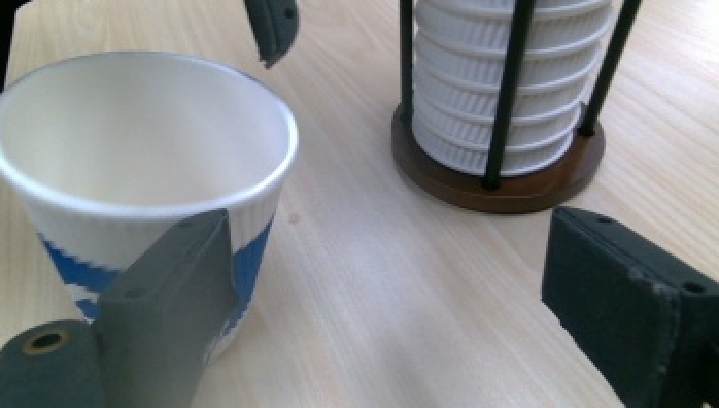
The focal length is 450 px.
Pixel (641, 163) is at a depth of 22.7 cm.
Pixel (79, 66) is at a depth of 13.6 cm.
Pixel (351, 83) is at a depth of 29.4 cm.
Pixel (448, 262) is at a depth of 19.6 cm.
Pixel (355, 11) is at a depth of 36.3 cm.
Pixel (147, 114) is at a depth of 15.4 cm.
